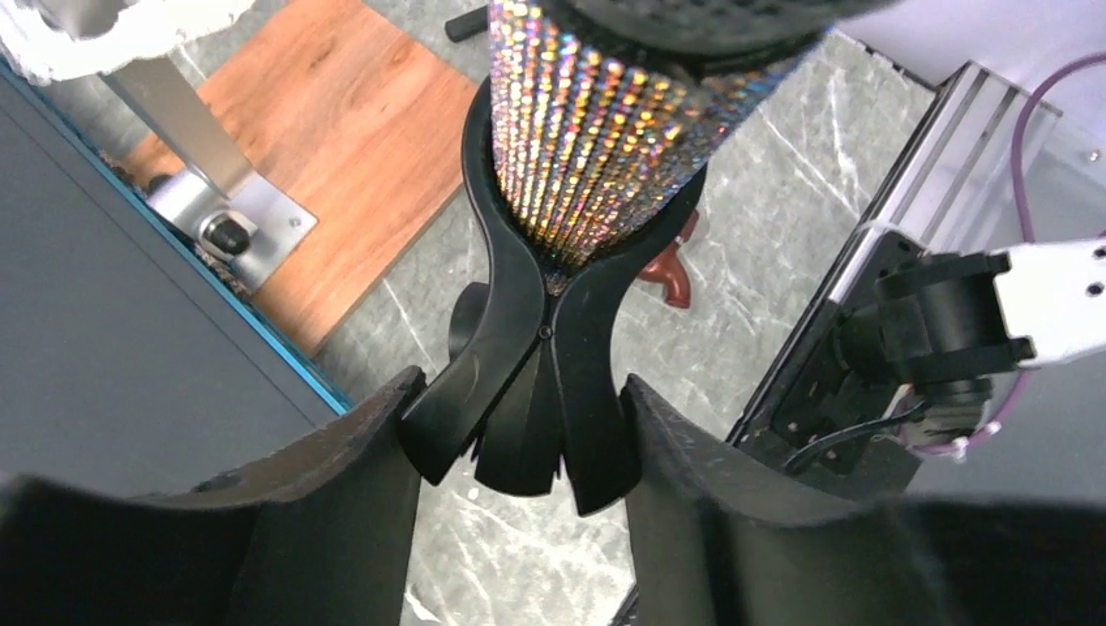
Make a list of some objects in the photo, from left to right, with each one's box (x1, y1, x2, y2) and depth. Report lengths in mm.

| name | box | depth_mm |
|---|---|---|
| metal bracket | [102, 57, 317, 292] | 368 |
| brown wooden board | [125, 0, 475, 355] | 458 |
| black handle | [445, 5, 489, 43] | 487 |
| reddish-brown object | [638, 210, 699, 309] | 438 |

